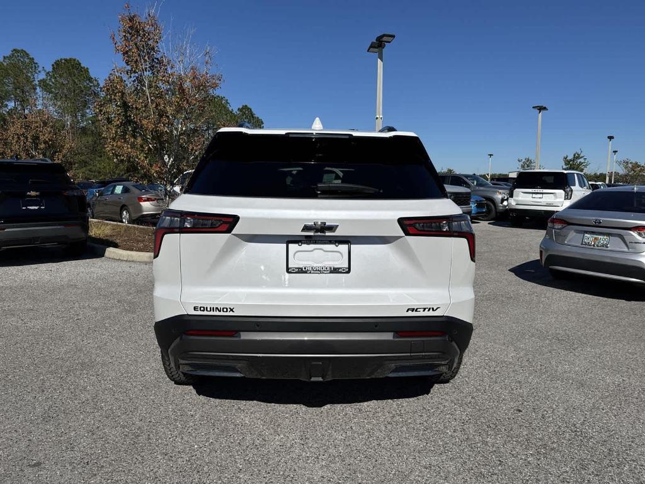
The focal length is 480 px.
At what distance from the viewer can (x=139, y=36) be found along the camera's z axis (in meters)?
11.4

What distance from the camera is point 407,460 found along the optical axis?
267 centimetres

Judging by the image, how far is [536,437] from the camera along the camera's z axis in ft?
9.61

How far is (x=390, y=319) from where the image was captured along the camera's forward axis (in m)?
2.69

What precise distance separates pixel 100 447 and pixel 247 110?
6901 centimetres

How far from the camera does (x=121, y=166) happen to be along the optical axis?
12219mm

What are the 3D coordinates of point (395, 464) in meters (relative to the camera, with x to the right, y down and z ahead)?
(0.40, 1.21, 2.63)

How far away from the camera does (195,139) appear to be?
1242 cm

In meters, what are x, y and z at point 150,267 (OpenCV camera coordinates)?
(-2.94, 0.44, 8.31)

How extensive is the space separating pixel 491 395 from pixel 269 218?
2.15 m

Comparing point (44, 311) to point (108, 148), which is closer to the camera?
point (44, 311)

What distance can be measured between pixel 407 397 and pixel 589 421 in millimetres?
1167

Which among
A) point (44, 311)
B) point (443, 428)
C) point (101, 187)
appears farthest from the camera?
point (101, 187)

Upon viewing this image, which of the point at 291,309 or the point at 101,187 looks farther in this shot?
the point at 101,187

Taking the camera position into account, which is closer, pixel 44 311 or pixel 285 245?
pixel 285 245

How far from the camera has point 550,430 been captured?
3.01m

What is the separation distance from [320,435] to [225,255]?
4.08 feet

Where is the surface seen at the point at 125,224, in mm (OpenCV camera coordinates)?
(-5782, -526, 14195)

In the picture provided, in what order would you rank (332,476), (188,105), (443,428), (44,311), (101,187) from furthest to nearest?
(101,187)
(188,105)
(44,311)
(443,428)
(332,476)

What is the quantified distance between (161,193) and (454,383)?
506 inches

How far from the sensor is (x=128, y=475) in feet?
8.21

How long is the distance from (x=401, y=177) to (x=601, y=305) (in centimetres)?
471

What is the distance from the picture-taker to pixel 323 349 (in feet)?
8.74
